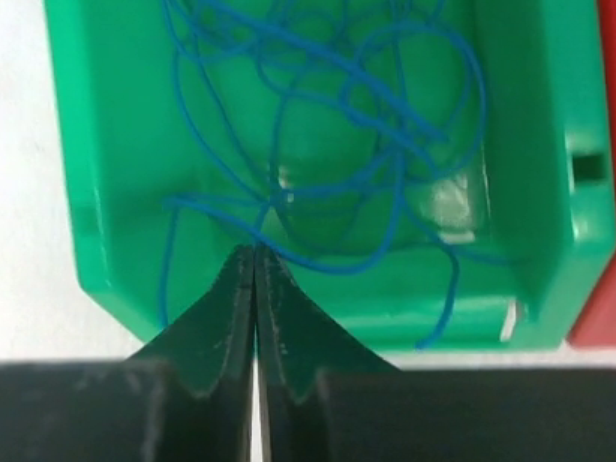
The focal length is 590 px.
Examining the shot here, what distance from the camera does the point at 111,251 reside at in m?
0.145

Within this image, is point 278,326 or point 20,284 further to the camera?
point 20,284

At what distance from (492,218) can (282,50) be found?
8.9 centimetres

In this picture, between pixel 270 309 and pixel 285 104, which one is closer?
pixel 270 309

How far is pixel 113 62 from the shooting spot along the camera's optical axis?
0.152 meters

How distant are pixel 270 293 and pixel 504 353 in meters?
0.128

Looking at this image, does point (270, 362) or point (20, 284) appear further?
point (20, 284)

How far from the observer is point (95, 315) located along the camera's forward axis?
0.225 metres

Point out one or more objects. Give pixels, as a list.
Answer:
- blue cable (288, 17)

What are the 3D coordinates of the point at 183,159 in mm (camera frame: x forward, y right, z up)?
(194, -42, 24)

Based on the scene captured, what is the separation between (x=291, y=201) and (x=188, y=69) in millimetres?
59

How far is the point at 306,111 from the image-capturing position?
201 millimetres

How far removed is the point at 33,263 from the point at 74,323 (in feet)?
0.094

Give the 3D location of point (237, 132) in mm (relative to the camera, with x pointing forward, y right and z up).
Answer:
(202, -25, 34)

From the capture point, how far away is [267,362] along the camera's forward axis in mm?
80

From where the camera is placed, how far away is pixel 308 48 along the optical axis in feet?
0.638

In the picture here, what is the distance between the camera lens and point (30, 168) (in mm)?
218

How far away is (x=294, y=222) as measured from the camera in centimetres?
20.8
